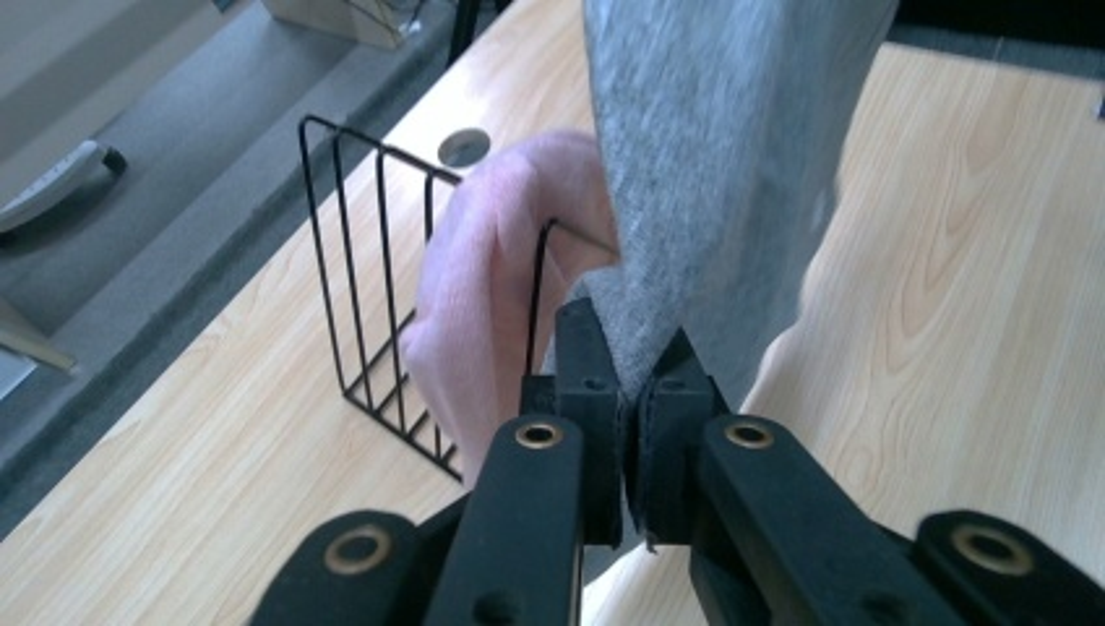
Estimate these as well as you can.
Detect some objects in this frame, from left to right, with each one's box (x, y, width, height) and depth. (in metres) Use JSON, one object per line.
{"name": "black wire basket", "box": [300, 115, 161, 365], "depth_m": 0.472}
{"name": "pink cloth", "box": [401, 130, 217, 355], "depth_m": 0.219}

